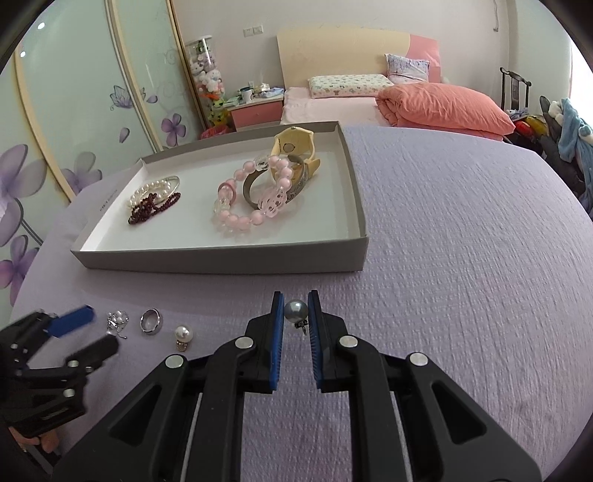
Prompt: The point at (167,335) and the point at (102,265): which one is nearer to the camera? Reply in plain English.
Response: The point at (167,335) is nearer the lens.

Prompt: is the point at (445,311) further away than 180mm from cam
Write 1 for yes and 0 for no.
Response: 0

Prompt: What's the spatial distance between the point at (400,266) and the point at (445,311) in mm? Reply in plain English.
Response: approx 48mm

